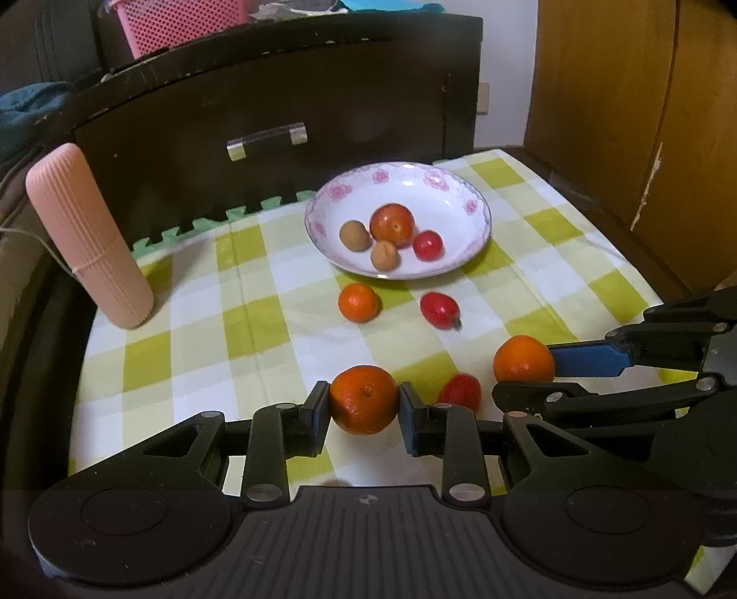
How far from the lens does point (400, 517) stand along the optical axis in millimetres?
55

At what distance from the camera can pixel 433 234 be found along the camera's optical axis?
304 millimetres

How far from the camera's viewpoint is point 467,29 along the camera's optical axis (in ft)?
0.974

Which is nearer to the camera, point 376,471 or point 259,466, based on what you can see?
point 259,466

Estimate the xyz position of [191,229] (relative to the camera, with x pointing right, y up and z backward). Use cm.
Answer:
(-22.8, 10.7, -39.6)

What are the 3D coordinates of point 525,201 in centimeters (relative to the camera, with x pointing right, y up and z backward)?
(19.2, 13.5, -37.6)

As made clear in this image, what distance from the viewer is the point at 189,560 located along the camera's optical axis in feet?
0.128

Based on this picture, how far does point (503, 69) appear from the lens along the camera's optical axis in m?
0.704

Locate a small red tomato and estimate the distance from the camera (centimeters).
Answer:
[459,390], 22.0 centimeters

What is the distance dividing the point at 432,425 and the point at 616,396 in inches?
2.57

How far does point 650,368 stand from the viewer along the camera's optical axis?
23.3 centimetres

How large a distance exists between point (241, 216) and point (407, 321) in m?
0.245

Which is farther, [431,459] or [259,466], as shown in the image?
[431,459]

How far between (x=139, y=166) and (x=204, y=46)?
6.21 inches

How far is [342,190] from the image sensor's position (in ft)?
1.208

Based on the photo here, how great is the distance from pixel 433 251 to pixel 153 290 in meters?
0.295

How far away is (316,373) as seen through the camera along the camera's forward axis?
261 millimetres

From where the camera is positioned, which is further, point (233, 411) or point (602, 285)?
point (602, 285)
